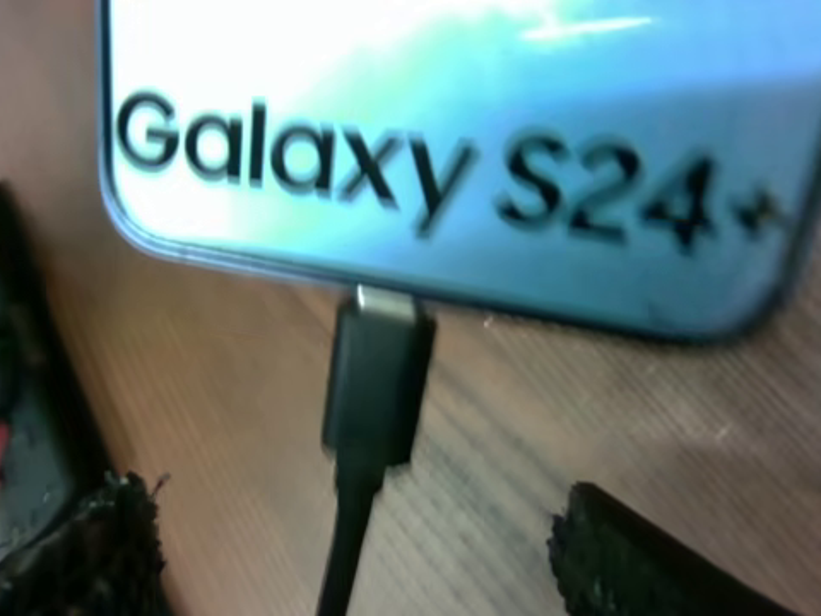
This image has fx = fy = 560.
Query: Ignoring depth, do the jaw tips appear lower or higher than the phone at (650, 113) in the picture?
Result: lower
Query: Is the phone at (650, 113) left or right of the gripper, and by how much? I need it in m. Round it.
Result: 0.02 to the right
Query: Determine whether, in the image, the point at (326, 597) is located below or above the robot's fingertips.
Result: below
